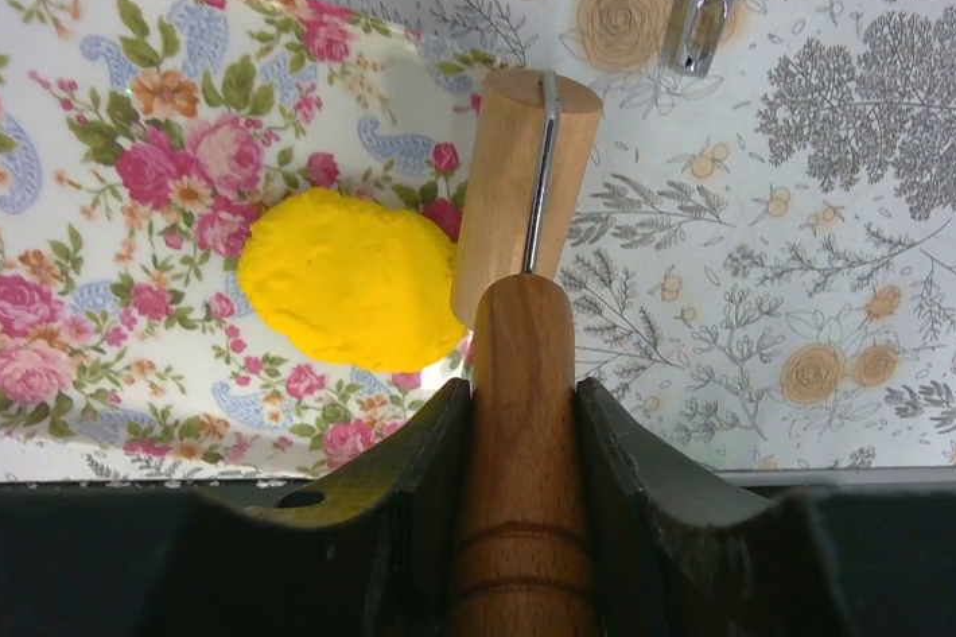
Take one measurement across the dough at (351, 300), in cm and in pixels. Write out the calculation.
Actual span: about 7.7 cm
Endpoints: (335, 362), (377, 204)
Span in the image = sqrt((377 - 335)^2 + (362 - 204)^2) = 163 px
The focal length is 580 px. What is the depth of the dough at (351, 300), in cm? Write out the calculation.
Distance from the camera = focal length * actual span / span in the image = 580 * 7.7 / 163 = 27.4 cm
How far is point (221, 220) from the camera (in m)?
0.255
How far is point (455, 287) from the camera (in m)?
0.235
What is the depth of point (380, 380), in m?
0.292
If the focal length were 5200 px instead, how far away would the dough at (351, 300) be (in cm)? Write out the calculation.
Distance from the camera = focal length * actual span / span in the image = 5200 * 7.7 / 163 = 245.6 cm
